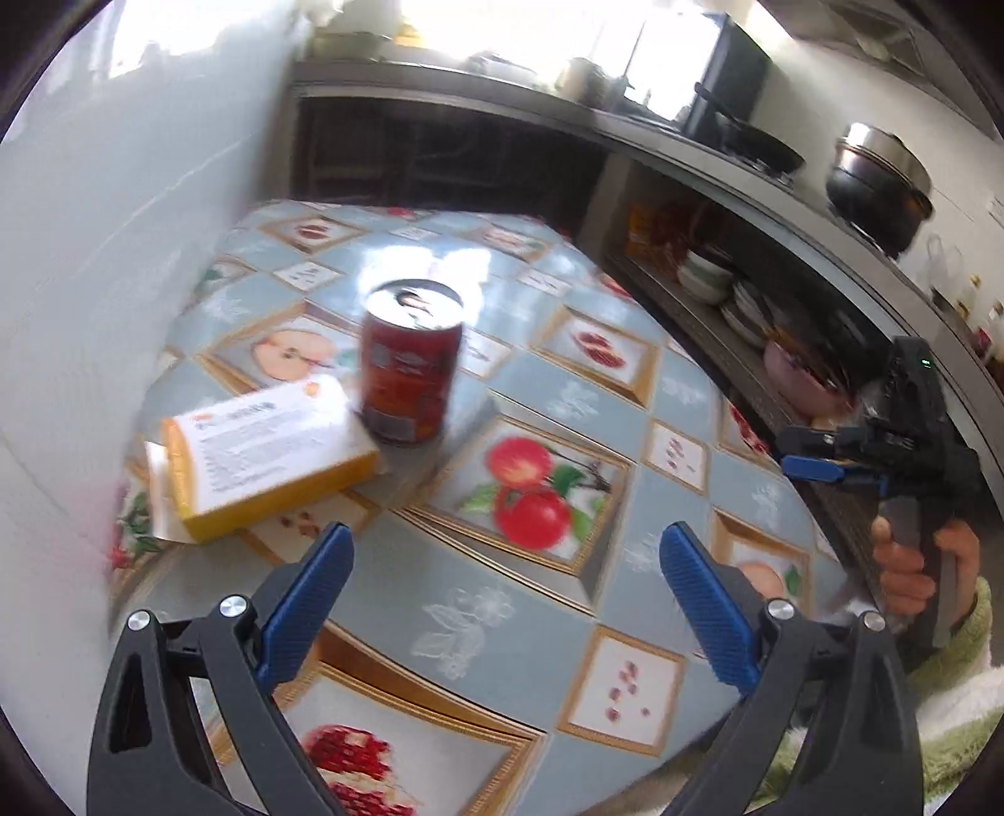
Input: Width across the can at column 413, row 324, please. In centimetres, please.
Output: 5.4 cm
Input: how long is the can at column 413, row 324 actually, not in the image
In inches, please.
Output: 4.0 in
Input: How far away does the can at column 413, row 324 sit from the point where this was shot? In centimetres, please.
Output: 19.0 cm
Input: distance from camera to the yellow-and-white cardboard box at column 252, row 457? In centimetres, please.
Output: 16.7 cm
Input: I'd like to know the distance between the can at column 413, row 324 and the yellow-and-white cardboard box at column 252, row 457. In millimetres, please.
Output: 109 mm
